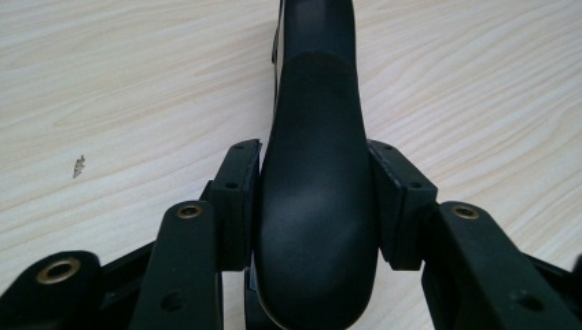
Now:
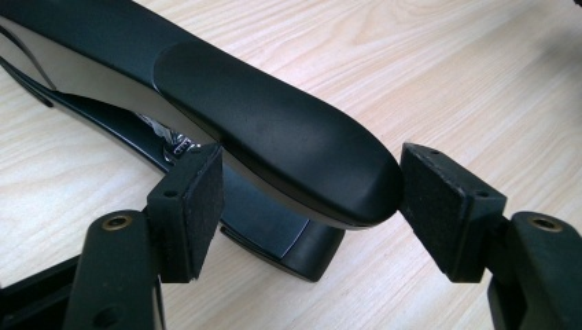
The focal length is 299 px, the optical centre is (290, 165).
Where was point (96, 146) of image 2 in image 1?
hidden
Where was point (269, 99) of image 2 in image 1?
moved
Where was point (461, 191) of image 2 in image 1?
on the gripper
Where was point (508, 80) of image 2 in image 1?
out of view
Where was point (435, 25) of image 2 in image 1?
out of view
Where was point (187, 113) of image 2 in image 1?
moved
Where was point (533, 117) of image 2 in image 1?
out of view
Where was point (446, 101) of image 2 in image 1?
out of view
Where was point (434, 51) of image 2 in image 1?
out of view
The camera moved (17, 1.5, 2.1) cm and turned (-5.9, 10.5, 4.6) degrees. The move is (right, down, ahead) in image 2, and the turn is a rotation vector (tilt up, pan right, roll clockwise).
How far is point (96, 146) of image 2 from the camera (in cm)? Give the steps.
Match in image 1: hidden, so can't triangulate
Depth ~ 18.0 cm
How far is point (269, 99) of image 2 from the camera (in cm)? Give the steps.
Match in image 1: it moved, so can't triangulate
Depth ~ 10.1 cm
